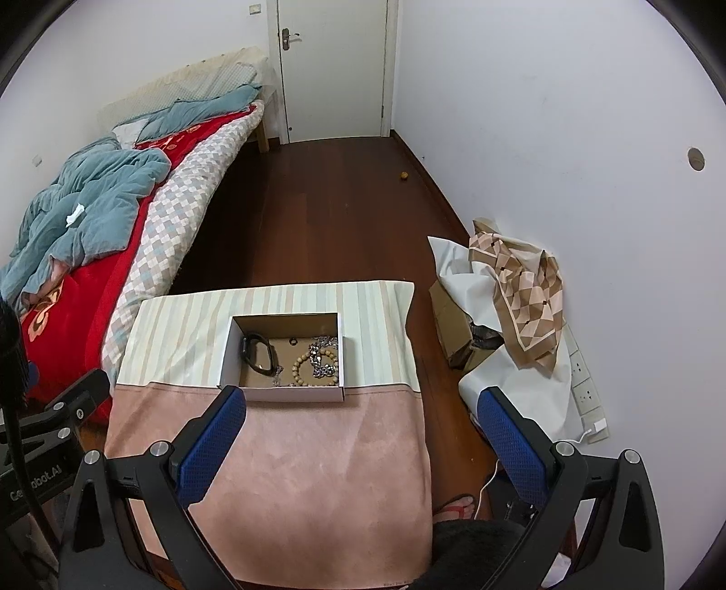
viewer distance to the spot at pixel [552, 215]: 0.64 m
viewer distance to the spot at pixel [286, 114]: 1.80 m
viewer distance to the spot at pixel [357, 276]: 1.16 m
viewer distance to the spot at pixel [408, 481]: 0.34 m
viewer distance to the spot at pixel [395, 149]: 1.95 m
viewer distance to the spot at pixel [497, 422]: 0.09 m
